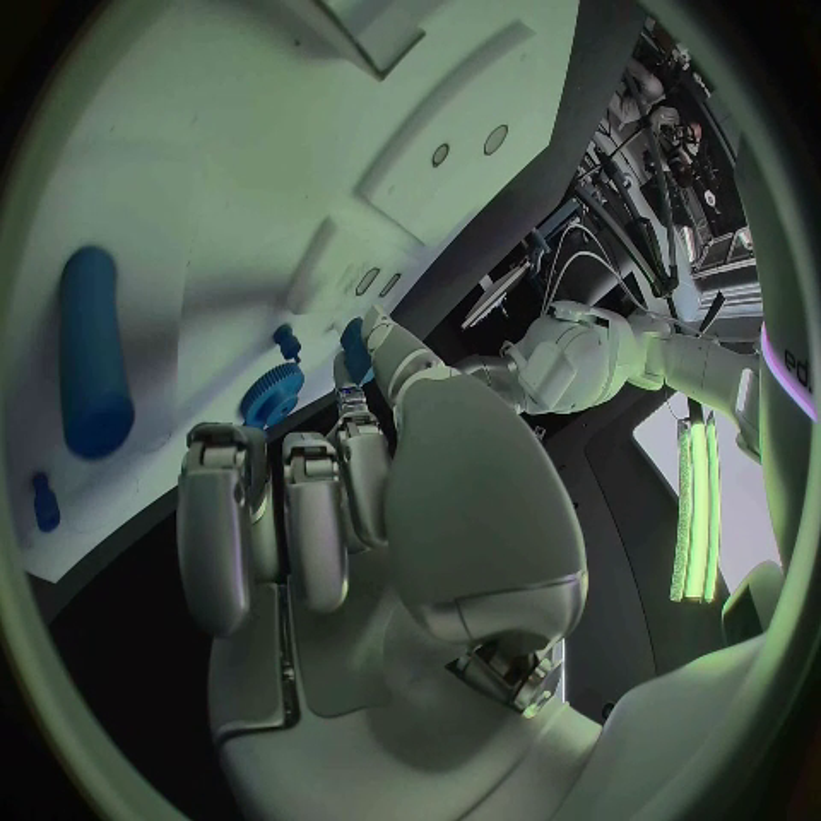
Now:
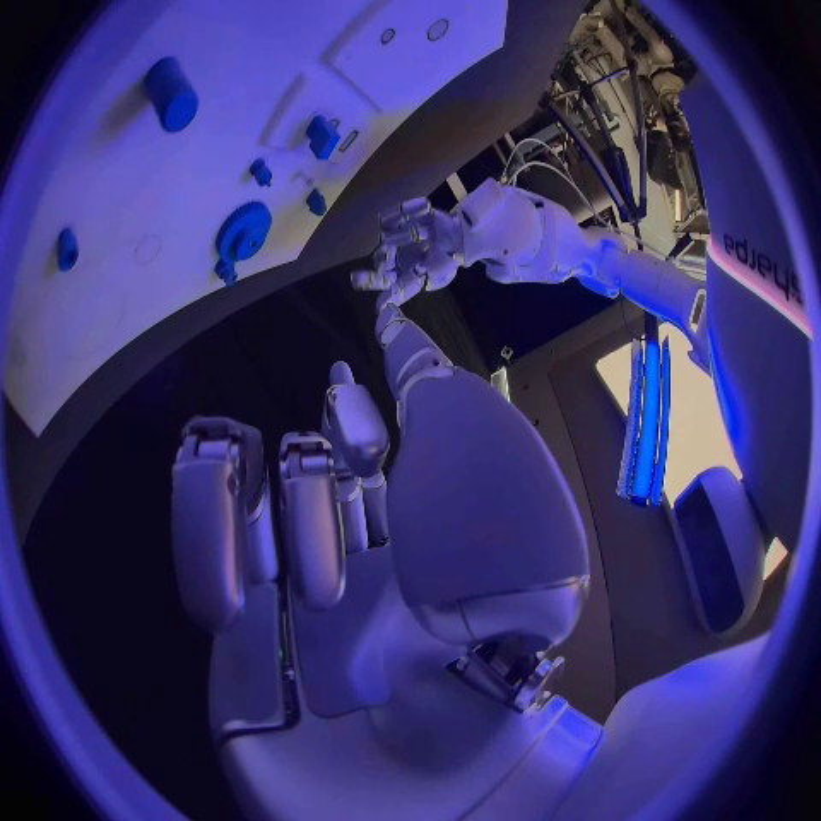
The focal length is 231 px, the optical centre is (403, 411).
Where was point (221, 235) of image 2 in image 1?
[246, 404]
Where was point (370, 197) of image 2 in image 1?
[408, 321]
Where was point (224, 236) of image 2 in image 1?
[250, 406]
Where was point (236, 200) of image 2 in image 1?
[260, 371]
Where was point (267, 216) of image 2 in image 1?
[299, 378]
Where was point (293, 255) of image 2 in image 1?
[328, 389]
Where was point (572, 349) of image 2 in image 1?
[607, 421]
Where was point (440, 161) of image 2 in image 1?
[476, 271]
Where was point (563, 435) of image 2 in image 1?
[605, 515]
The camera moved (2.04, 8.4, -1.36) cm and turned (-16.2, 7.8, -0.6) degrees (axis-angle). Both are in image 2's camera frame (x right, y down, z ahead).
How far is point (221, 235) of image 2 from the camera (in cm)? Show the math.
Same point in image 1: (246, 404)
Lens distortion: too large to triangulate
Depth ≈ 15.3 cm
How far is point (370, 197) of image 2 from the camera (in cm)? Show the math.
Same point in image 1: (408, 321)
Lens distortion: too large to triangulate
Depth ≈ 35.3 cm
